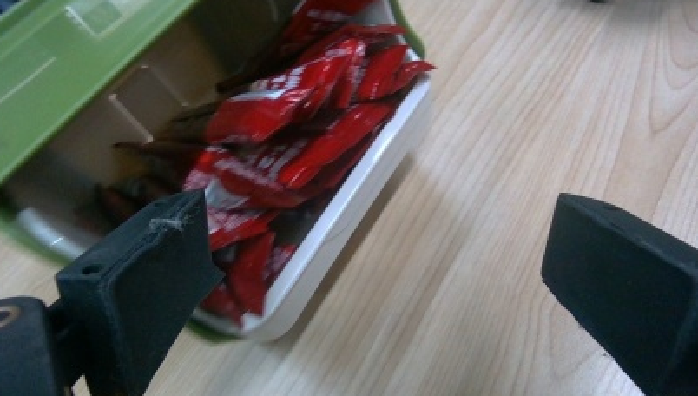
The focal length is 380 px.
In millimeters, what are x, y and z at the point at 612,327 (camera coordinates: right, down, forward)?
(54, 27, 78)

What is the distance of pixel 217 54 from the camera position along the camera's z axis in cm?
23.6

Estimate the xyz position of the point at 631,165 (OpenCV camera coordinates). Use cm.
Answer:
(13.2, -1.5, 17.7)

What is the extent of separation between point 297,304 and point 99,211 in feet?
0.417

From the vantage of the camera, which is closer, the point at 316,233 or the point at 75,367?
the point at 75,367

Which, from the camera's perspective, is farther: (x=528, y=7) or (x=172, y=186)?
(x=528, y=7)

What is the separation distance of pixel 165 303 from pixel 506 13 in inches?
11.04

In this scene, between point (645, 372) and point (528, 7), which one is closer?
point (645, 372)

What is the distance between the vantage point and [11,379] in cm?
4.6

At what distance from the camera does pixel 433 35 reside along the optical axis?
27.1cm

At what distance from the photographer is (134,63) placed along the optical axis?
0.103 meters

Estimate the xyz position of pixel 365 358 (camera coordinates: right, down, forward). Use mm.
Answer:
(7, 71, 167)

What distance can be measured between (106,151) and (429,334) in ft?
0.618

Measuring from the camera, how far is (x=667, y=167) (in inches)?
6.78

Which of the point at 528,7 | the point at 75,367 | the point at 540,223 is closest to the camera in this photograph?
the point at 75,367

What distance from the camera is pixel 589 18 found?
235 millimetres

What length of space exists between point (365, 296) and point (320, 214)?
0.062 m

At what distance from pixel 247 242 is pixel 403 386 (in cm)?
9.0

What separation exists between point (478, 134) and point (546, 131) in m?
0.034

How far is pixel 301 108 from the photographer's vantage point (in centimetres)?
12.9

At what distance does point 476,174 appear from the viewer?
19.9 cm

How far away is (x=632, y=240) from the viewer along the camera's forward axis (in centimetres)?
7.2

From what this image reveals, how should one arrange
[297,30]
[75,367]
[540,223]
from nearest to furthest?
[75,367]
[297,30]
[540,223]
